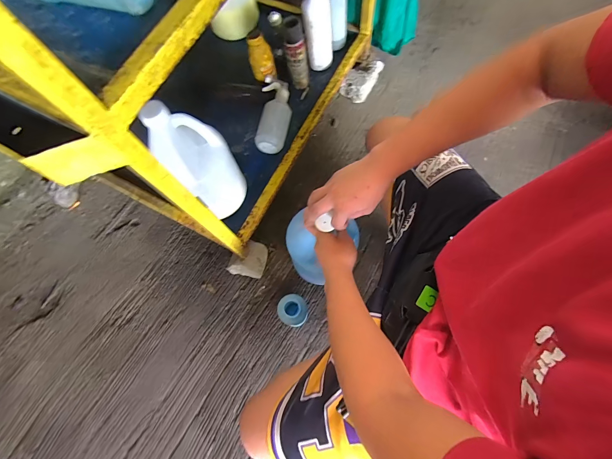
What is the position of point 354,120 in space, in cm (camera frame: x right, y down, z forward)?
(15.2, -34.5, 92.1)

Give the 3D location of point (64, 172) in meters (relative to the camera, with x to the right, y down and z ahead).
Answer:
(-0.236, -0.055, 0.285)

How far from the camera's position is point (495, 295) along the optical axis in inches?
11.07

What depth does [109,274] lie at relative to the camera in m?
0.77

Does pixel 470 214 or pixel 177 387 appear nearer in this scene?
pixel 470 214

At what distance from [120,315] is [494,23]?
1.57 metres

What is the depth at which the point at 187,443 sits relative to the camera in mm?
638

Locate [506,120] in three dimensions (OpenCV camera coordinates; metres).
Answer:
(0.243, -0.133, 0.354)

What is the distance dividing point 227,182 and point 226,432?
1.829 feet

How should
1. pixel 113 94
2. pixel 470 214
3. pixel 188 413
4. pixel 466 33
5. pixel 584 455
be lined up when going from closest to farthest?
pixel 584 455
pixel 113 94
pixel 470 214
pixel 188 413
pixel 466 33

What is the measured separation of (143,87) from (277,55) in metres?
0.65

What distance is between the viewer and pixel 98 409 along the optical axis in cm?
66.9

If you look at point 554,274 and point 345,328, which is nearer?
point 554,274

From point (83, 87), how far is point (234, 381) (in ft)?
2.12

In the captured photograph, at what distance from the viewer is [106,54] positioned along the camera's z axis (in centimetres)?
32.7

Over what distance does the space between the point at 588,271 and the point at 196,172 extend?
1.832ft

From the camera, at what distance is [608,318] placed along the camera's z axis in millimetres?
170

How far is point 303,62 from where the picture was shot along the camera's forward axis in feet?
2.47

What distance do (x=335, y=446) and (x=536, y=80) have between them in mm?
520

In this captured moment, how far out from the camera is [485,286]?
0.965ft

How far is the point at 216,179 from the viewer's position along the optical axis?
2.081 feet

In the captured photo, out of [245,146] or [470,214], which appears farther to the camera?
[245,146]

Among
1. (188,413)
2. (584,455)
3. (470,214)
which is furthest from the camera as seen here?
(188,413)
